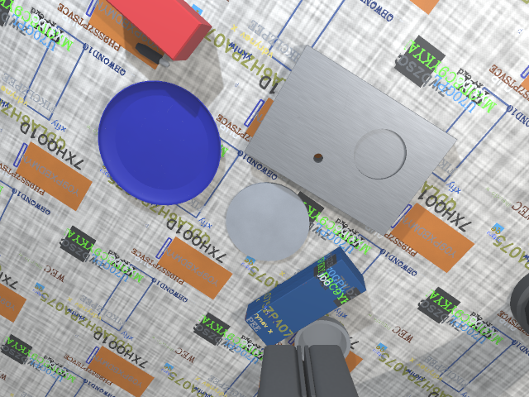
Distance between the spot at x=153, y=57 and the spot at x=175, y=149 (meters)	0.100
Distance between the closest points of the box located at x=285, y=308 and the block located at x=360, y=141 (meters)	0.043
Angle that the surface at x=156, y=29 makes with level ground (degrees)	0
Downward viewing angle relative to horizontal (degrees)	71
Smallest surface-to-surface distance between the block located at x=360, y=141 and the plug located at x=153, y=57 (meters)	0.114
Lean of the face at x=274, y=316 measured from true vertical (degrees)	90
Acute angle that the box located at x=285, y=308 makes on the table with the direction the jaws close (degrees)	37
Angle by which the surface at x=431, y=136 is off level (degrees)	0
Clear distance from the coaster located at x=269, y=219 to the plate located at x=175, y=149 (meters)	0.033
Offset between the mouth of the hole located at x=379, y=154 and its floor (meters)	0.004
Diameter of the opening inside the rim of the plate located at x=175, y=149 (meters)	0.137
